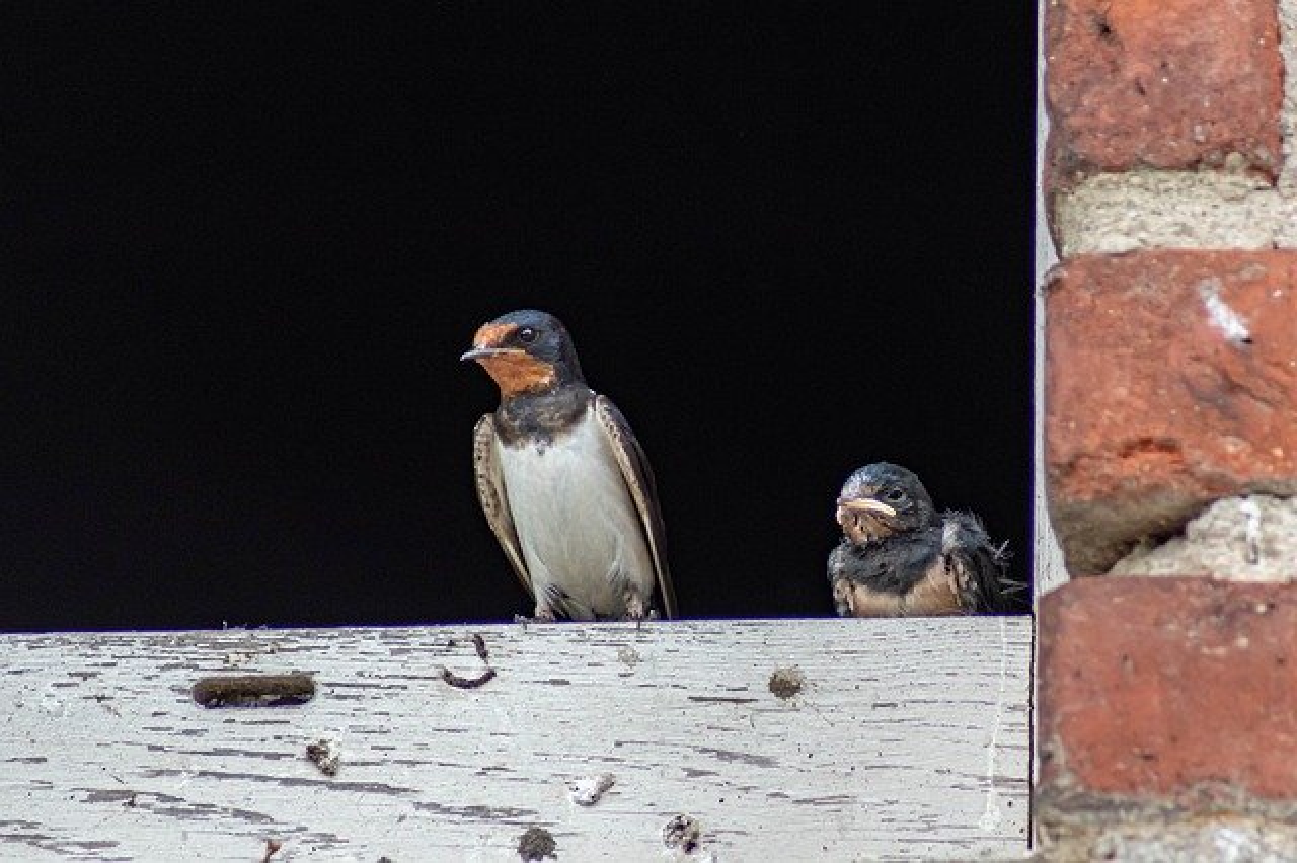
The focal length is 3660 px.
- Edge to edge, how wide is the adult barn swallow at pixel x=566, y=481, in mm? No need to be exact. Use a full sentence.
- The adult barn swallow at pixel x=566, y=481 is roughly 51 mm across.
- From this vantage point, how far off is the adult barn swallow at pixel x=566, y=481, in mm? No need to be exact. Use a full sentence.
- Measured from the camera, the adult barn swallow at pixel x=566, y=481 is 1095 mm away.
